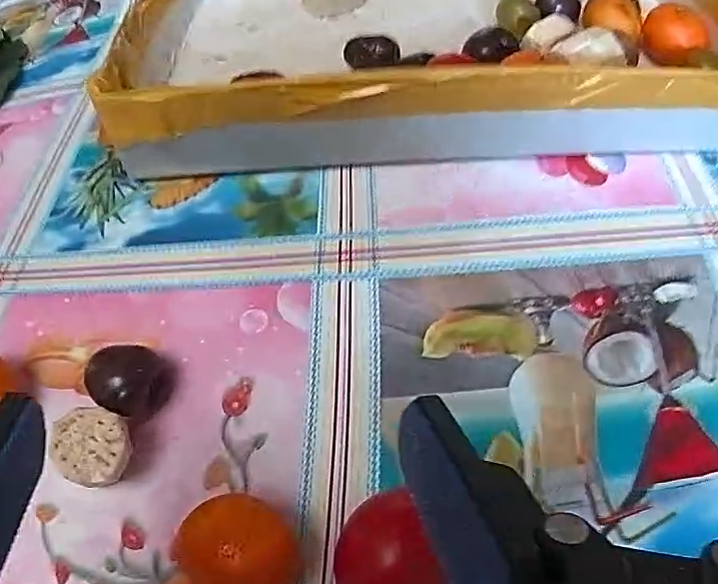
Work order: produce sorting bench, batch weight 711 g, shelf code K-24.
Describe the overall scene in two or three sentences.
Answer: A gripper reaches over a table with a colourful cover printed with fruit, drinks and beach pictures. Several round, fruit-like objects lie loose near the gripper, including orange, red and dark ones. Behind them is a shallow container with a yellowish rim, holding more objects of a similar kind.
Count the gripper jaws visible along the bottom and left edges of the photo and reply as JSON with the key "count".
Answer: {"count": 2}
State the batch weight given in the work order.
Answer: 711 g
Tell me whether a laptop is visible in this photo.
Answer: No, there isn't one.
Which of these is closer to the viewer: the yellow tray at (430, 109) or pixel (380, 8)?
Answer: The yellow tray at (430, 109)
